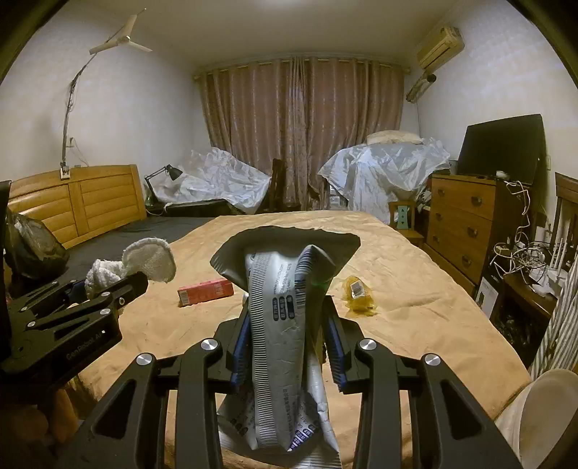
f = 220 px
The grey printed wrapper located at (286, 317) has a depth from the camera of 0.1 meters.
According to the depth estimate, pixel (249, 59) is 2.2 meters from the camera.
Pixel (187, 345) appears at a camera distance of 0.3 meters.
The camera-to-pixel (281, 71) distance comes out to 2.2 meters.
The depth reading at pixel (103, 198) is 1.2 meters.
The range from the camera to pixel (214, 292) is 0.5 meters.
